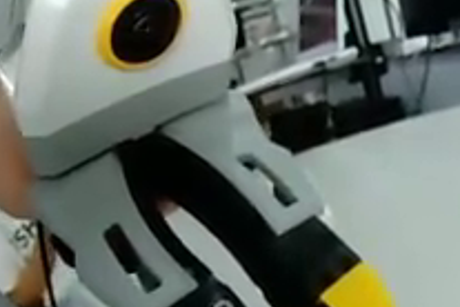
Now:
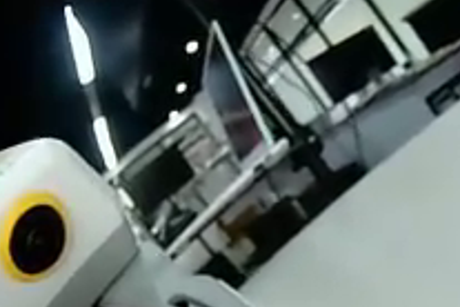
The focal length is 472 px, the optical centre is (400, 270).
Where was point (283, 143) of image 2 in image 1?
[352, 51]
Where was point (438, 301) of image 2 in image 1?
[456, 270]
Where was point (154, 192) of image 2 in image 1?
hidden
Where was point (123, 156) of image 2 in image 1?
hidden
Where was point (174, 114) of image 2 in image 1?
out of view
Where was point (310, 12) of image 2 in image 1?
out of view
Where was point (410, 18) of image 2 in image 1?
out of view
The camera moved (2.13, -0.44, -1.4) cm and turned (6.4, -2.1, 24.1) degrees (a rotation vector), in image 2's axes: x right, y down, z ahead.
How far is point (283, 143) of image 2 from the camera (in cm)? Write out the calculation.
Match in image 1: (352, 51)
Lens distortion: too large to triangulate
Estimated depth: about 70.5 cm
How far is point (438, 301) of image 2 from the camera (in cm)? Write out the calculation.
Match in image 1: (456, 270)
Lens distortion: small
With the camera's turn undone = (456, 270) rotated by (-6.4, 2.1, -24.1) degrees = (479, 295)
Parallax in x = 479 - 438 = 41 px
Pixels from centre = 479 - 400 = 79 px
Depth = (focal length * move right - pixels from centre * move ahead) / parallax = (472 * 2.13 - 79 * (-1.4)) / 41 = (1005.36 - (-110.6)) / 41 = 1115.96 / 41 = 27.2 cm
